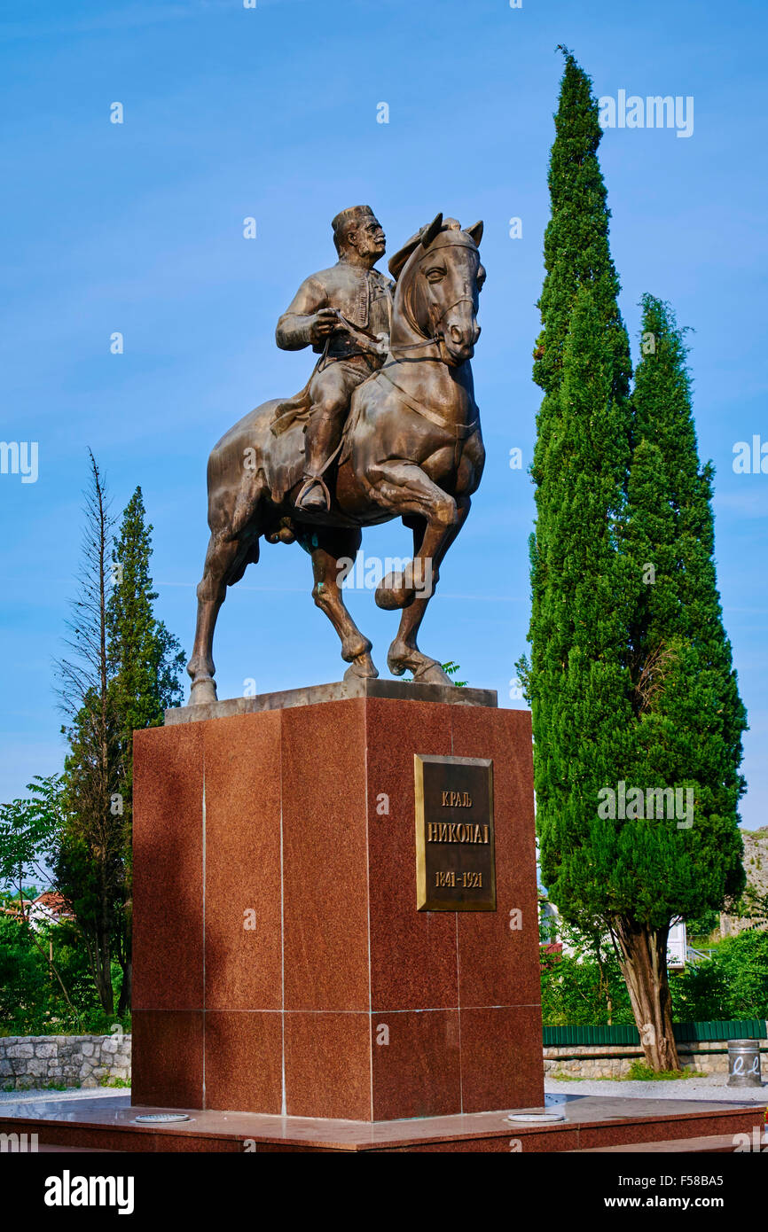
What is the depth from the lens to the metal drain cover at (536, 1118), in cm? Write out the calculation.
Edges: (506, 1118), (566, 1118)
Actual size across the line of sight ≈ 29.4 cm
Size in pixels = 566 - 506 = 60 px
Focal length ≈ 1390 px
Depth = focal length * actual size / size in pixels = 1390 * 29.4 / 60 = 681.1 cm
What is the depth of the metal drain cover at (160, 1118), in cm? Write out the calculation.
Edges: (134, 1118), (193, 1118)
Actual size across the line of sight ≈ 31.2 cm
Size in pixels = 193 - 134 = 59 px
Depth = focal length * actual size / size in pixels = 1390 * 31.2 / 59 = 735.1 cm
